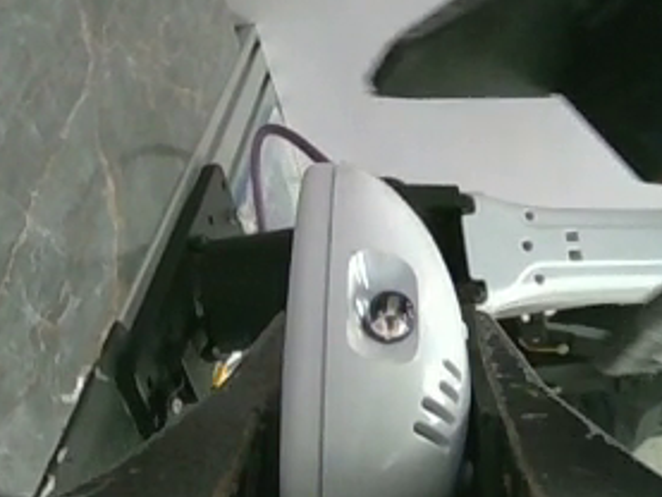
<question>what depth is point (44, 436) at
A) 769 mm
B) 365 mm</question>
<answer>B</answer>
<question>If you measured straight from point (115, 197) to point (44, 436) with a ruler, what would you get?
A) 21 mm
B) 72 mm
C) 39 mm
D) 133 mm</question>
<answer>D</answer>
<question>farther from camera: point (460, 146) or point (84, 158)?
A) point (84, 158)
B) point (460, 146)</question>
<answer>B</answer>
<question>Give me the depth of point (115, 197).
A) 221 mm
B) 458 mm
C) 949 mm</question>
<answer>B</answer>
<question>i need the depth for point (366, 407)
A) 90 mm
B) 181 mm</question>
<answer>A</answer>
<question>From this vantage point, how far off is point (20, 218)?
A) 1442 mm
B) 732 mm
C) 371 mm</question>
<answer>C</answer>
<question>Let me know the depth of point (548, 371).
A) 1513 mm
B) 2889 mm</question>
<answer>A</answer>
